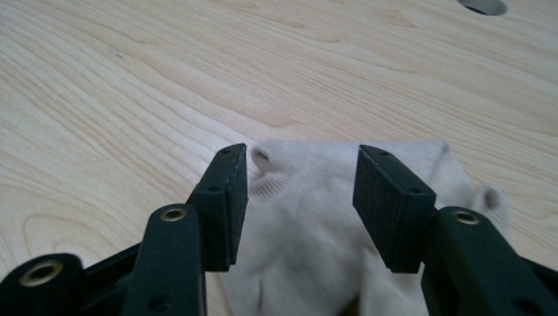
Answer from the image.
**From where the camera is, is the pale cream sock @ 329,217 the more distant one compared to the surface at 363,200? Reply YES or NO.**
YES

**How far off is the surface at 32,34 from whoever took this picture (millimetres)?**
211mm

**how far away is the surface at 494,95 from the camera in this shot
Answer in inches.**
8.2in

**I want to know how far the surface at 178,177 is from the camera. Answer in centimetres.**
15.3cm

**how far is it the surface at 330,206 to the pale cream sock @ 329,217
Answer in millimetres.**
7mm

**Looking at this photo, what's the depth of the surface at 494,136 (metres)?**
0.187m

